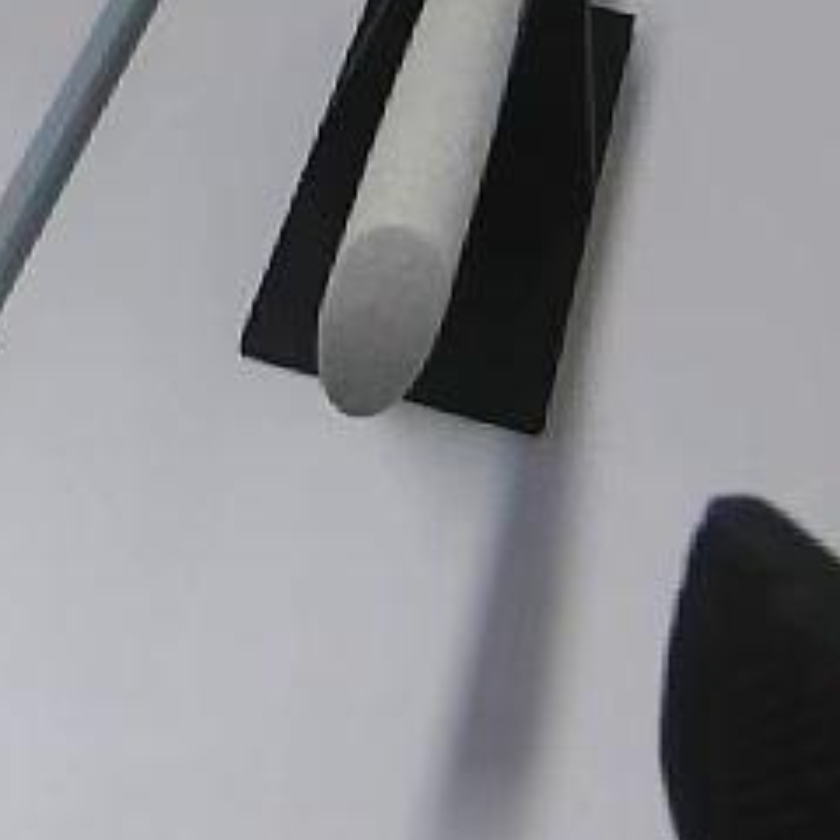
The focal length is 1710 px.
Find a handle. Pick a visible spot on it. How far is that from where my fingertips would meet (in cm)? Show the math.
Where the fingertips would meet: pixel (252, 649), depth ~ 12.1 cm
Handle: pixel (390, 281), depth ~ 26.8 cm
Ahead = object depth - fingertip depth = 26.8 - 12.1 = 14.7 cm
Right of the fingertips ~ 2.0 cm
Down from the fingertips ~ -2.7 cm
Straight-line distance = sqrt(ahead**2 + right**2 + down**2) = sqrt(14.7**2 + 2.0**2 + (-2.7)**2) = 15.1 cm
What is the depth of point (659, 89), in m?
0.492
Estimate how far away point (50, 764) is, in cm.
35.5
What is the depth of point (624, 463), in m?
0.412
